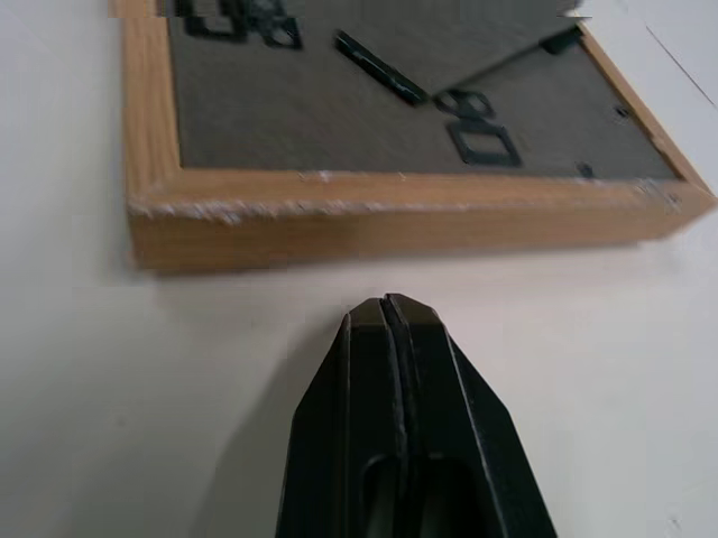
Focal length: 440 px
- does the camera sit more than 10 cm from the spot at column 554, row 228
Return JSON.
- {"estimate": true}
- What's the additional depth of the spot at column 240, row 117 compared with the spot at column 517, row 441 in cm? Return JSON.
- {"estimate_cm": 3.3}
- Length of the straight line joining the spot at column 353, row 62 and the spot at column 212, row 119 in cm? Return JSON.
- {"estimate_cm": 4.8}
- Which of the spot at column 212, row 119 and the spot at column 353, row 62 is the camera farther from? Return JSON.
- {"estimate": "spot at column 353, row 62"}
